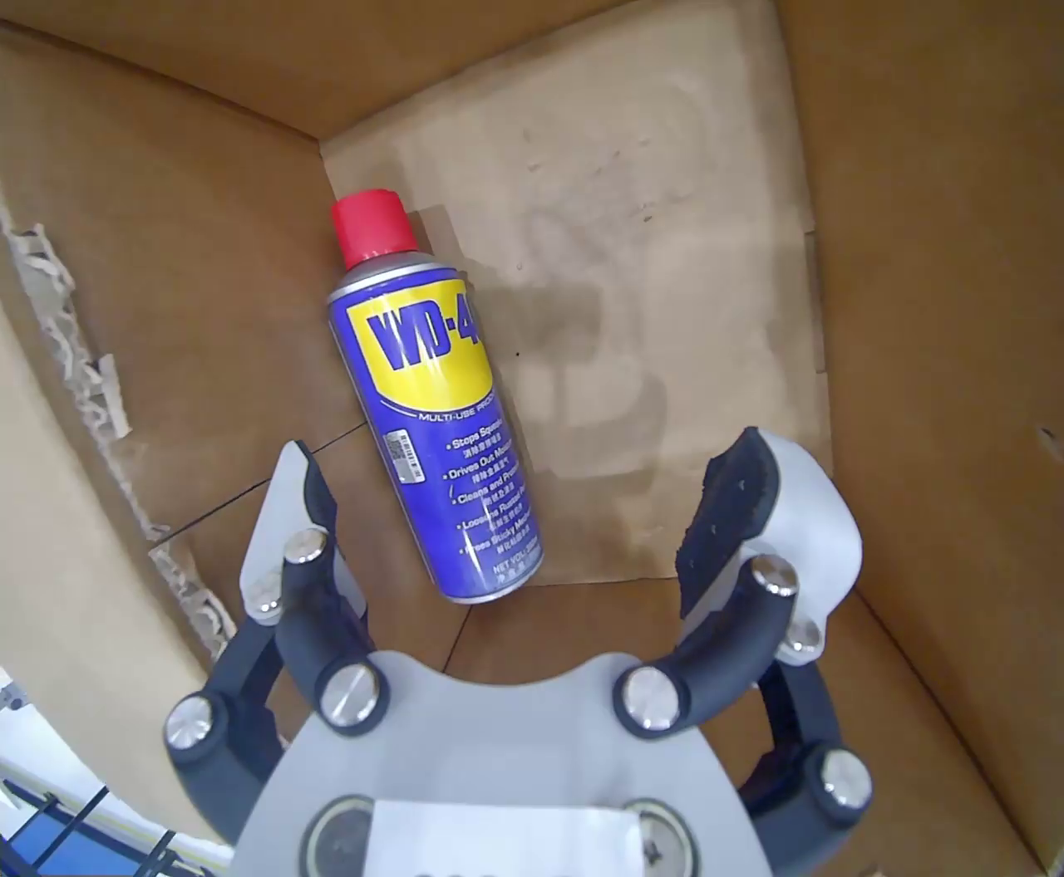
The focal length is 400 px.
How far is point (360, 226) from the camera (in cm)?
16.9
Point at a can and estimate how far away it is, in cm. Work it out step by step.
Position in the image: (437, 401)
Endpoints: (354, 194), (509, 593)
Size in the image = sqrt((509 - 354)**2 + (593 - 194)**2) = 428 px
Physical size ~ 19.8 cm
Distance from the camera = focal length * physical size / size in the image = 400 * 19.8 / 428 = 18.5 cm
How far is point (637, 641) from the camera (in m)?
0.211
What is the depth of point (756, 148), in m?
0.163
